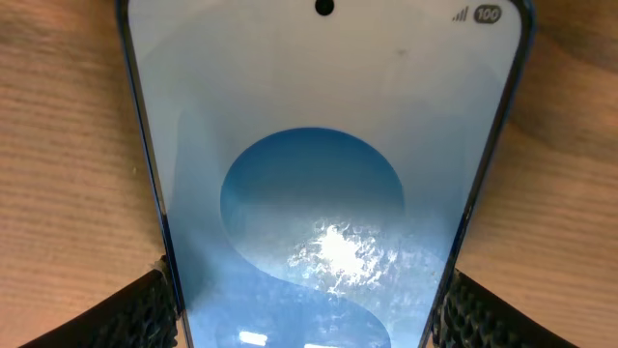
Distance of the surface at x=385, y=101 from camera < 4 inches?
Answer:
Yes
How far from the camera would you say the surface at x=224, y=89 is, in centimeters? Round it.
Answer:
6 centimeters
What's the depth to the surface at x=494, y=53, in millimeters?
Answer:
56 millimeters
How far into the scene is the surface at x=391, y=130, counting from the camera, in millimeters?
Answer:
64 millimeters
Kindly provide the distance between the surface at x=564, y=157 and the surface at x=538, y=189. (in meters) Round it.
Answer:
0.01 meters
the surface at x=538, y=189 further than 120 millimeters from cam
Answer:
No
